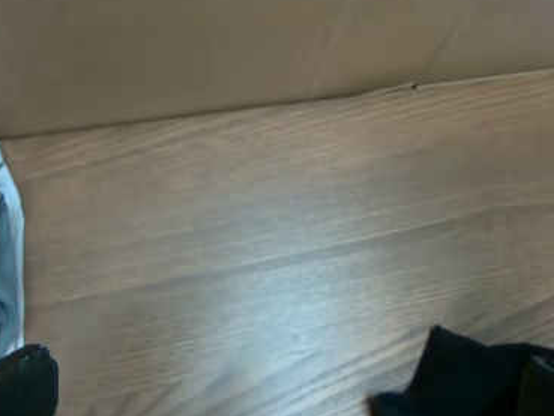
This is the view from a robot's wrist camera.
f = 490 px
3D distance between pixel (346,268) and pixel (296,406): 134 mm
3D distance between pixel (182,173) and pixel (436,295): 278 mm
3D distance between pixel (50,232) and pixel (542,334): 485 mm
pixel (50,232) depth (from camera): 452 mm
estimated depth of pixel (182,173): 487 mm
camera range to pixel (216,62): 432 mm
